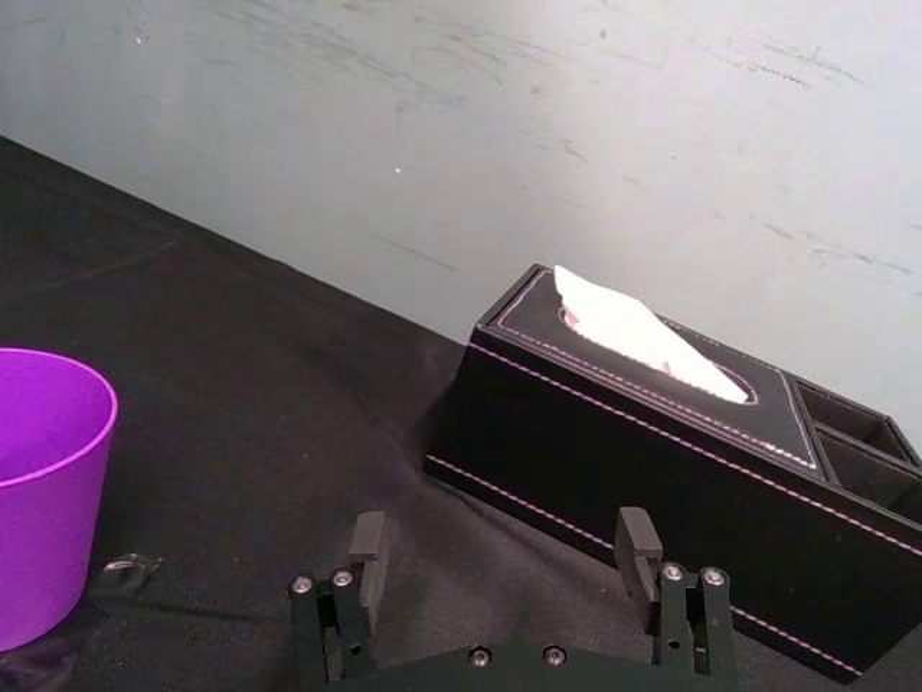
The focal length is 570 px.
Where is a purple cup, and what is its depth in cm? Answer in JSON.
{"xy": [43, 492], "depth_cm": 15.0}
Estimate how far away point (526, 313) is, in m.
0.299
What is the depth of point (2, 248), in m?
0.369
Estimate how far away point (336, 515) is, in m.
0.269
